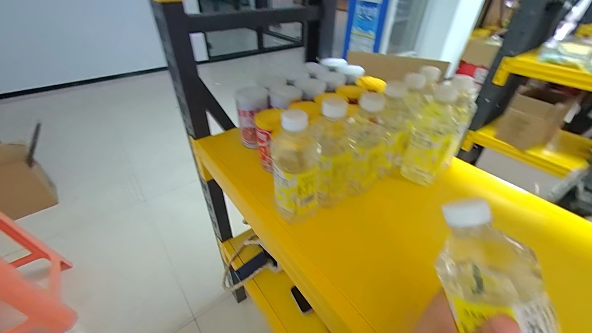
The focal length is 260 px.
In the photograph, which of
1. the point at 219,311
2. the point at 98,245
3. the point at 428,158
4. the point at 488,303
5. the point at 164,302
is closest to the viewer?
the point at 488,303

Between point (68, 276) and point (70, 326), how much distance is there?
0.180 meters

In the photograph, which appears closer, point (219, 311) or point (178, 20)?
point (178, 20)

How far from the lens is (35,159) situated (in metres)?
1.210

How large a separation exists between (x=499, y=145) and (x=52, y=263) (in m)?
1.991

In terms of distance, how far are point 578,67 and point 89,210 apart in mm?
2264

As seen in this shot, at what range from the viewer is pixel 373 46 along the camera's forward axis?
7.714 ft

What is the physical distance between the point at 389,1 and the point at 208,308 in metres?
2.484

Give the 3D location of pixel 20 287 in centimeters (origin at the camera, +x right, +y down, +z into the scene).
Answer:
(-105.6, 46.5, 98.2)

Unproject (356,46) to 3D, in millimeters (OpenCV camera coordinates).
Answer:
(581, -1148, 2448)

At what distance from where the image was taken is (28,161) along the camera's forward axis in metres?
1.162

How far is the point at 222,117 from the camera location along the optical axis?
22.87 inches

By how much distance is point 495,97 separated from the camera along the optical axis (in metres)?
1.175

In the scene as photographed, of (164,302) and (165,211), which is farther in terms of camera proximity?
(165,211)

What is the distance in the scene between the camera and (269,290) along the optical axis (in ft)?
2.189

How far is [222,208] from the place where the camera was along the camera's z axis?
730 millimetres

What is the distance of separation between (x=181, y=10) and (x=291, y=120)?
305 millimetres

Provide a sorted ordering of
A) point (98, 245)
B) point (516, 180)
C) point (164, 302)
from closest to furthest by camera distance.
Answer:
1. point (164, 302)
2. point (98, 245)
3. point (516, 180)

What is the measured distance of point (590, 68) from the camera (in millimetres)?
931

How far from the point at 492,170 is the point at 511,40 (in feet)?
2.700

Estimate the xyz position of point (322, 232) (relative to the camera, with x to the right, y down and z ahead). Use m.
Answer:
(0.043, 0.106, 0.412)

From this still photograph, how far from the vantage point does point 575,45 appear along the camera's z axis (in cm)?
94.3

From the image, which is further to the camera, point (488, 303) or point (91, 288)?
point (91, 288)
